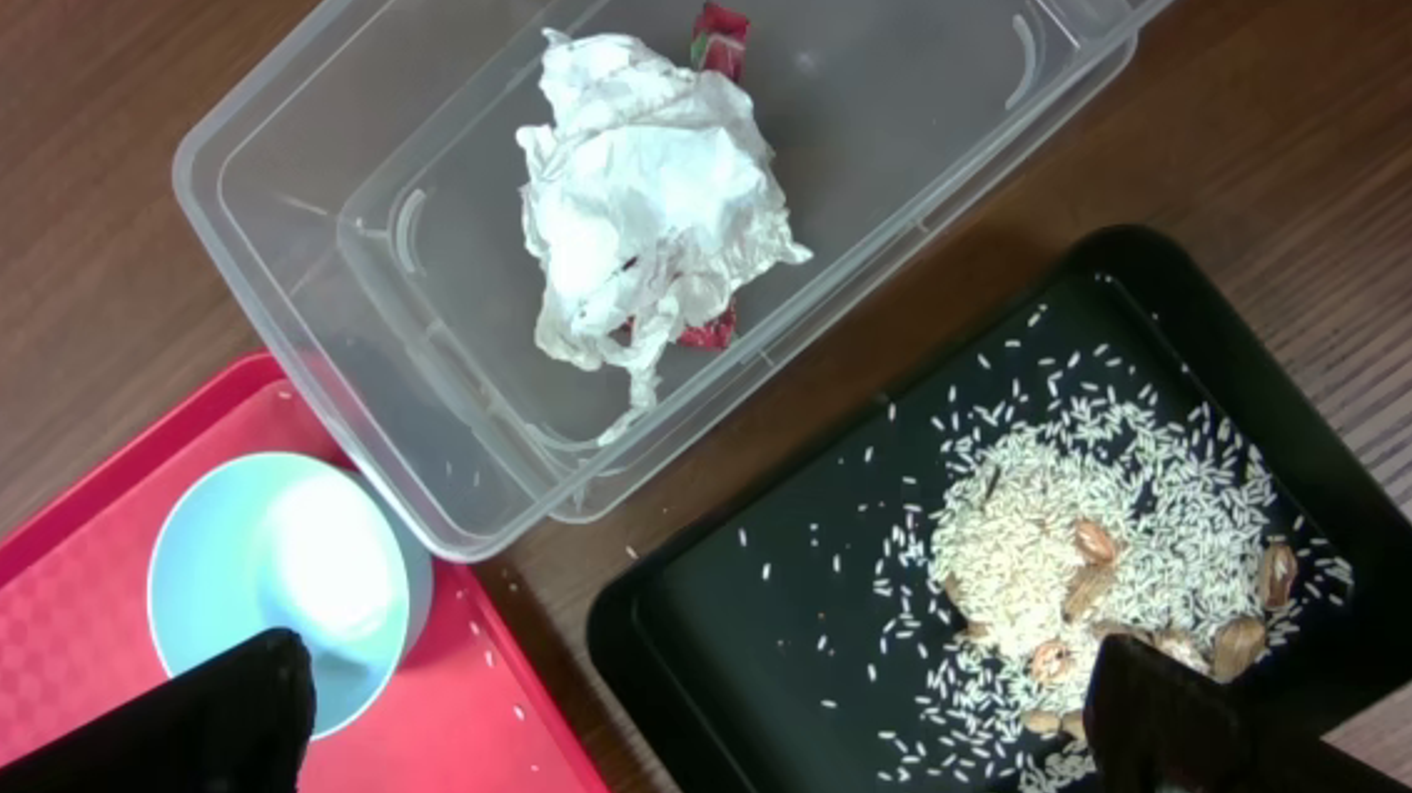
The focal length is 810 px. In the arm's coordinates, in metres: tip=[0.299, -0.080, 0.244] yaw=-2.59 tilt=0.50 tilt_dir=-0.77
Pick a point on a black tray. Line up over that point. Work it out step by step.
Black tray: pixel (714, 667)
Spot straight below the gripper: (781, 487)
Gap right in the picture ≈ -0.028 m
Gap up in the picture ≈ -0.079 m
Picture right, in the arm's axes = (cos(yaw), sin(yaw)) = (cos(-2.59), sin(-2.59)) = (-0.852, -0.524)
Picture up, in the arm's axes = (-sin(yaw), cos(yaw)) = (0.524, -0.852)
Move = gap right · picture right + gap up · picture up = -0.028 · (-0.852, -0.524) + (-0.079) · (0.524, -0.852) = (-0.018, 0.082) m
New position = tip + move = (0.299, -0.080) + (-0.018, 0.082) = (0.281, 0.002) m
Length of the move = √((-0.018)² + 0.082²) = 0.084 m
Lined up to begin with (within 0.02 m)? 0.084 ≥ 0.02, so no
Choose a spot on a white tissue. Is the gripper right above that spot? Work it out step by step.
White tissue: pixel (652, 193)
Spot straight below the gripper: (781, 487)
Gap right in the picture ≈ -0.047 m
Gap up in the picture ≈ 0.116 m
Picture right, in the arm's axes = (cos(yaw), sin(yaw)) = (cos(-2.59), sin(-2.59)) = (-0.852, -0.524)
Picture up, in the arm's axes = (-sin(yaw), cos(yaw)) = (0.524, -0.852)
Move = gap right · picture right + gap up · picture up = -0.047 · (-0.852, -0.524) + 0.116 · (0.524, -0.852) = (0.101, -0.074) m
New position = tip + move = (0.299, -0.080) + (0.101, -0.074) = (0.400, -0.154) m
Length of the move = √(0.101² + (-0.074)²) = 0.125 m
Lined up (within 0.02 m)? 0.125 ≥ 0.02, so no
